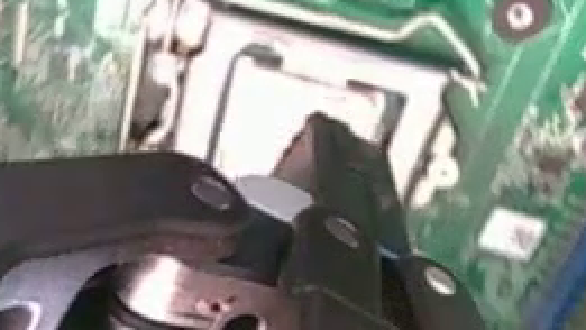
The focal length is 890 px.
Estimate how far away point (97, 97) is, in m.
0.201
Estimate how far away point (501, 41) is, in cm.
18.5
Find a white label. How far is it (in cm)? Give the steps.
Pixel: (510, 234)
Endpoints: (486, 225), (539, 243)
Size in the image = √((539 − 486)² + (243 − 225)²) = 56 px
Actual size ≈ 1.4 cm
Depth = focal length × actual size ÷ size in the image = 890 × 1.4 ÷ 56 = 22.2 cm
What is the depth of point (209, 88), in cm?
19.2
